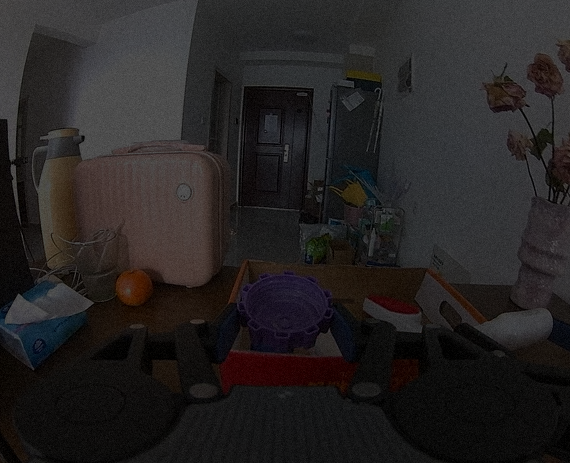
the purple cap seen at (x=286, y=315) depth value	15 centimeters
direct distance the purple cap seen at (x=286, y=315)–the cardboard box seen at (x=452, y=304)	34 centimeters
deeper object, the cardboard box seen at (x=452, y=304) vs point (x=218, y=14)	point (x=218, y=14)
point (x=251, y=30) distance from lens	302 centimeters
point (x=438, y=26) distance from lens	120 centimeters
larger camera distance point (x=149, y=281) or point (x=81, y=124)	point (x=81, y=124)
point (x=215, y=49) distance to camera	287 centimeters
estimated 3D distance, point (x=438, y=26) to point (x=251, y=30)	271 centimeters
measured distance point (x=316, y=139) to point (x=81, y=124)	354 centimeters
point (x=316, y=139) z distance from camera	445 centimeters
